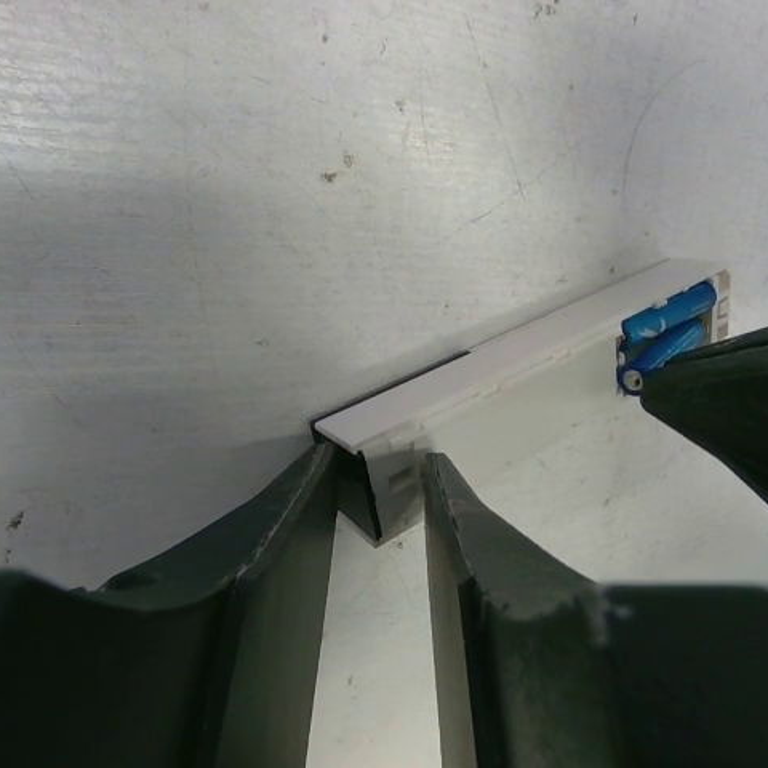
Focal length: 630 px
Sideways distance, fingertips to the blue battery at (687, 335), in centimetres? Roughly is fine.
right: 9 centimeters
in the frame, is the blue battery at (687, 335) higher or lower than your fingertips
higher
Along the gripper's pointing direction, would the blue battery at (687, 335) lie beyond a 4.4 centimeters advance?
yes
